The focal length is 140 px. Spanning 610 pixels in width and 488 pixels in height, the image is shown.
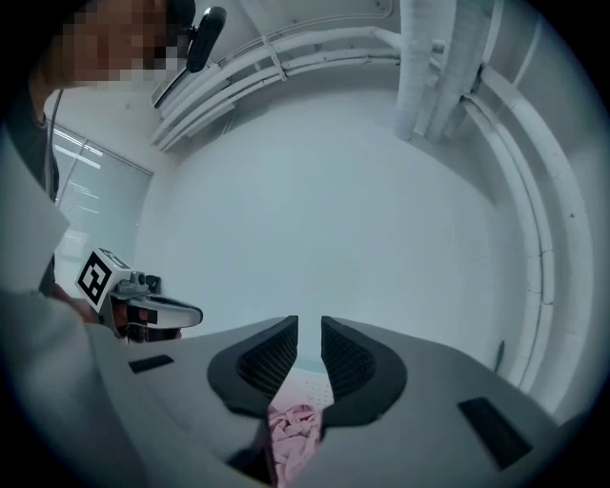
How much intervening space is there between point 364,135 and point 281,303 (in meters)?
1.10

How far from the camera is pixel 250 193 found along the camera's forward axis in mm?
928

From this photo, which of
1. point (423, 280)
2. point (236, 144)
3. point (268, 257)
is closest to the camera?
point (423, 280)

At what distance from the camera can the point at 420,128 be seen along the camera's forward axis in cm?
59.4

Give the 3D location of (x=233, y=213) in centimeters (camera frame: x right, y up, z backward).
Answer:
(-51.5, 21.4, -94.8)

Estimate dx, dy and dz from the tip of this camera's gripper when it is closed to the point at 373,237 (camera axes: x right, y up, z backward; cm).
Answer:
(31.6, 8.2, -53.0)

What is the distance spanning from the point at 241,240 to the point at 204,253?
1.357ft

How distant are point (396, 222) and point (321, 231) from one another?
36.8cm

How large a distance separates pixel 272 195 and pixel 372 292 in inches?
30.41

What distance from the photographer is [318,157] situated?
80.3cm

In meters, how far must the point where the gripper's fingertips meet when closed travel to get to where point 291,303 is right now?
0.66

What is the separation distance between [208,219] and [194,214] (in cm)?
26.0

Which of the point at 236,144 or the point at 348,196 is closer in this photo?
the point at 348,196

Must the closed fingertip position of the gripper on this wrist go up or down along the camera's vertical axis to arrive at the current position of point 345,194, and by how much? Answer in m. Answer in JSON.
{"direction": "up", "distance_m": 0.309}

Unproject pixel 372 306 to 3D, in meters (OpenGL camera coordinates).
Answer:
(0.295, -0.281, -0.588)

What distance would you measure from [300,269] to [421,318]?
62.5 cm

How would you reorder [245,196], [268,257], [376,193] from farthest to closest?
[245,196]
[268,257]
[376,193]

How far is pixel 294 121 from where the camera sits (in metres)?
0.94

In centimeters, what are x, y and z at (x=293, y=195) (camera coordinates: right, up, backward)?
(-7.9, 28.1, -81.1)

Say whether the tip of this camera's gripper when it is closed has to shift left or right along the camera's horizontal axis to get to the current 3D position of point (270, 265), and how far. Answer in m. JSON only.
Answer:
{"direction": "left", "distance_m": 0.196}

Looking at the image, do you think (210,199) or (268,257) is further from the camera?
(210,199)

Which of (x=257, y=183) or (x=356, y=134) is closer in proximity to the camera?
(x=356, y=134)

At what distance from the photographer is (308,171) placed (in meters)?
0.81

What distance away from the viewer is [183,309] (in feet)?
0.49

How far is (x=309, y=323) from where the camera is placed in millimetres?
666

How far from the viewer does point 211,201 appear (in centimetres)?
107.6

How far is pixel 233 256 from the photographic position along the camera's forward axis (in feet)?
2.92
